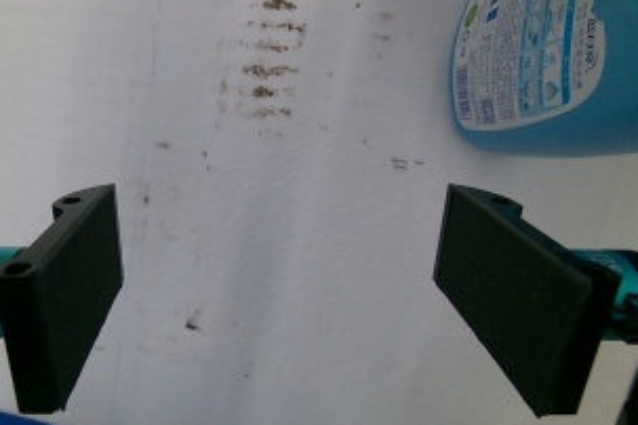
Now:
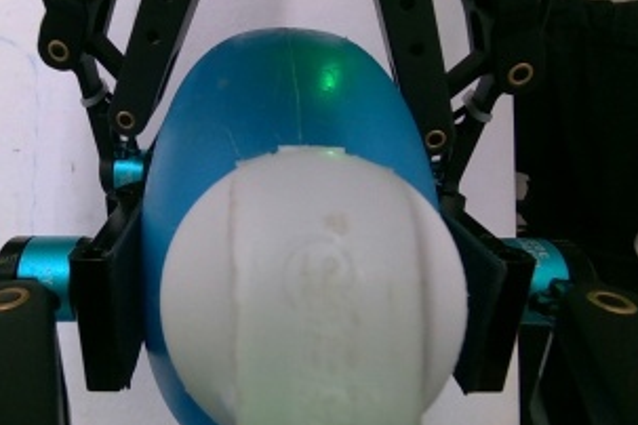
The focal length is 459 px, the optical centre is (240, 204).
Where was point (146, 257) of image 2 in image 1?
moved
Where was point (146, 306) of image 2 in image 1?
moved
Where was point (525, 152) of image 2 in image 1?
out of view
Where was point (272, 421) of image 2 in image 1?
out of view
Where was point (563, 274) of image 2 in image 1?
on the gripper
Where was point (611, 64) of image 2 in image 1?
out of view
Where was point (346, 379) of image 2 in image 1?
out of view
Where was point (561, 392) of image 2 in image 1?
on the gripper
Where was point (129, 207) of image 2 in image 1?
moved
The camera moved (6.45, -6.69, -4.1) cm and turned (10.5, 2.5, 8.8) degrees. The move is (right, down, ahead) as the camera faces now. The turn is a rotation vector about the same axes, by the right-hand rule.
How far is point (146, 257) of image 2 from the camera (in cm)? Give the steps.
In image 1: it moved, so can't triangulate
Estimated depth ≈ 8.9 cm
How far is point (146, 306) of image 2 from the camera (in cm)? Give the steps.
In image 1: it moved, so can't triangulate
Estimated depth ≈ 9.0 cm
